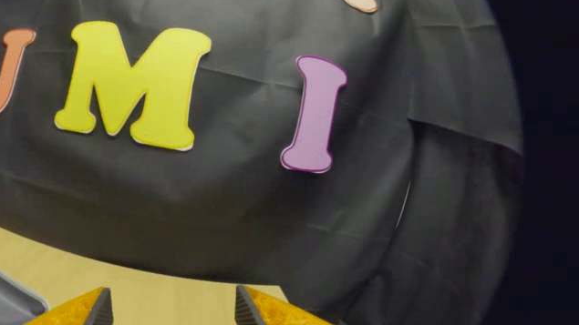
Tell me the distance from the viewpoint to the spot at (319, 118). In centimetres, please. Leave out the unit. Answer: 77.3
For the log: distance between the spot at (319, 118) and the spot at (342, 93)? In centimetres, please. Leave out the unit. Answer: 11.6
Quick check: how far is the spot at (379, 193) from the spot at (375, 30)? In centimetres, please. Leave out the unit. Answer: 54.9
From where this photo was taken, how far away is the spot at (67, 48)? In centimetres, please. Leave out the unit. Answer: 56.2
does the spot at (36, 102) sit closer to the lens than the spot at (375, 30) does
(Y/N) Answer: Y
How far into the scene is the spot at (379, 193), counting from the camera? In centimetres, please. Leave out the unit. Answer: 89.8
Please report how much more distance separates the camera from the spot at (342, 93) than from the spot at (216, 65). In centimetres, please. Leave out the unit. Answer: 12.2
